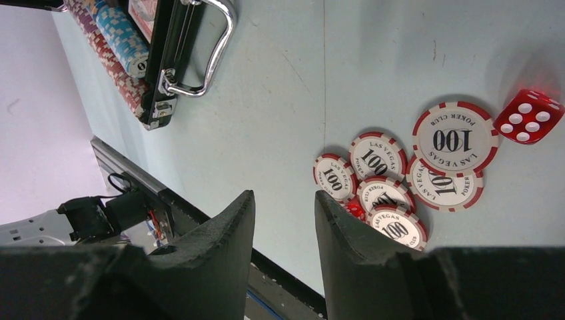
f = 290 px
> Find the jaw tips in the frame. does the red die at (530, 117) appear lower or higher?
higher
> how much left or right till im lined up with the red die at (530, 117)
right: 9.9 cm
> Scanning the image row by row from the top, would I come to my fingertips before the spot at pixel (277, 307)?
yes
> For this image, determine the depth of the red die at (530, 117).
about 11.3 cm
